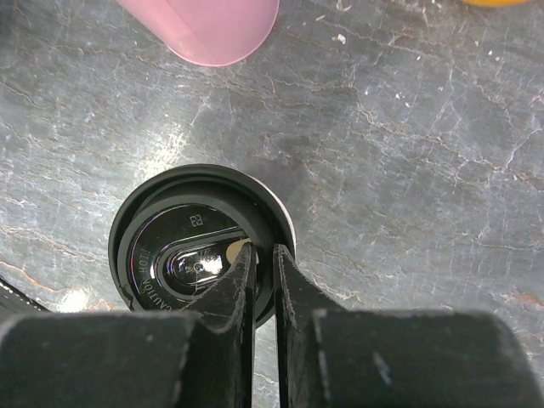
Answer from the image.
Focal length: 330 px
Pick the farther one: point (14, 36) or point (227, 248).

Point (14, 36)

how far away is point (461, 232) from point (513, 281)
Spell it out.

Seven centimetres

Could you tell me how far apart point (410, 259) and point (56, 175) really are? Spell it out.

Thirty-two centimetres

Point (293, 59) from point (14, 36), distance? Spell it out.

Twenty-three centimetres

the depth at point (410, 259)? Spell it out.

Twenty-nine centimetres

